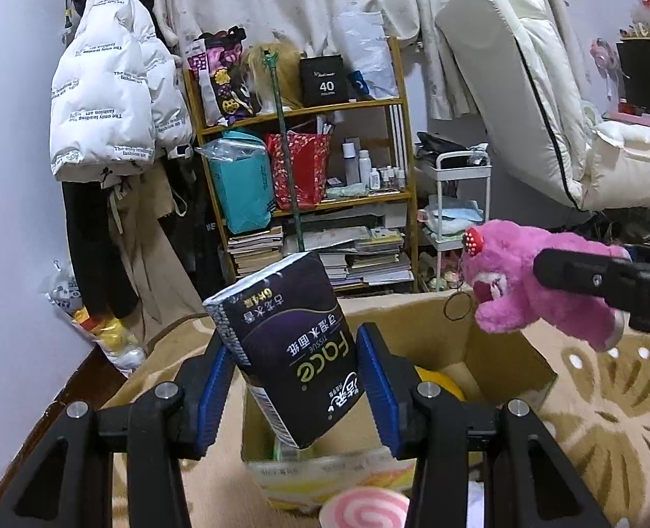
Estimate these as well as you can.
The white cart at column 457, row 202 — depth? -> 106.2 centimeters
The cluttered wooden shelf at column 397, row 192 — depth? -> 104.6 centimeters
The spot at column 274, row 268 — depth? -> 10.7 centimeters
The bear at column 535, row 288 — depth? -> 13.7 centimeters
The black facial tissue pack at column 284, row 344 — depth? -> 9.9 centimeters
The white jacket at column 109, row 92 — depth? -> 52.7 centimeters
